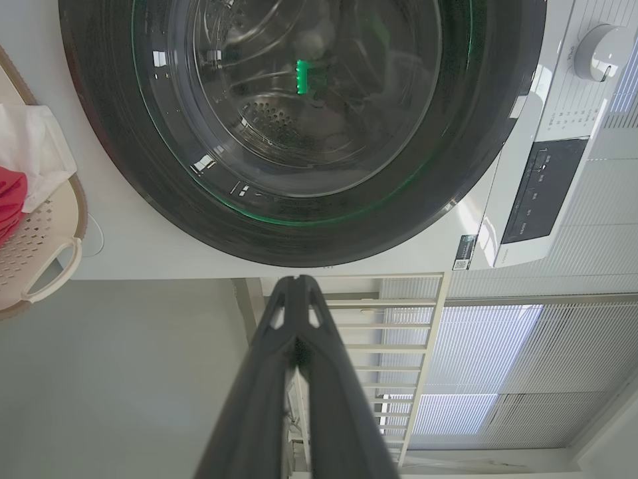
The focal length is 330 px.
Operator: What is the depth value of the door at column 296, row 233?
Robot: approx. 16.5 inches
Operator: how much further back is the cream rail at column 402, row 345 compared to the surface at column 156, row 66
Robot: approx. 60.8 inches
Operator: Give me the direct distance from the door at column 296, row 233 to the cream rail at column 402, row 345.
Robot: approx. 64.7 inches
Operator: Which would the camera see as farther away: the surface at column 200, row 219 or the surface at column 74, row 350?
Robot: the surface at column 74, row 350
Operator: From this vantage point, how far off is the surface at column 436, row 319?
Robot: approx. 66.2 inches
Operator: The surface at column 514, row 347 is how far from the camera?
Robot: approx. 75.0 inches
